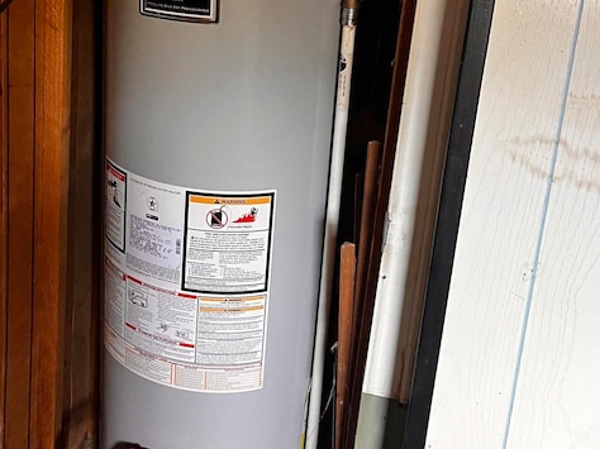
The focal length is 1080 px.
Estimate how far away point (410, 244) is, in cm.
176.9
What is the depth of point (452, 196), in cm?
166.6
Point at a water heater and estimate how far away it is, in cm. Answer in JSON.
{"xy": [212, 220], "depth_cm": 207.4}
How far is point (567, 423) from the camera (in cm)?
173.1
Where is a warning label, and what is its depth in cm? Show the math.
Position in the image: (187, 286)
Edges: (157, 182), (215, 390)
Size in pixels = √((215 − 157)² + (390 − 182)²) = 216 px
True size ≈ 42.3 cm
Depth = focal length × true size ÷ size in pixels = 1080 × 42.3 ÷ 216 = 211.5 cm
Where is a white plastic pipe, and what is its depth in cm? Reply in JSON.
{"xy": [327, 291], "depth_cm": 222.7}
